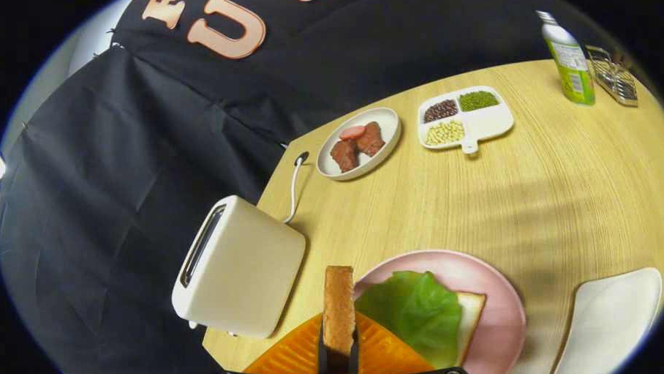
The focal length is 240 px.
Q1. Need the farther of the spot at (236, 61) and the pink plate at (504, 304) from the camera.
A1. the spot at (236, 61)

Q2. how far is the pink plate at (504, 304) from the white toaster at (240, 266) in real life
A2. about 0.312 meters

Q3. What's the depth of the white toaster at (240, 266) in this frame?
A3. about 0.291 meters

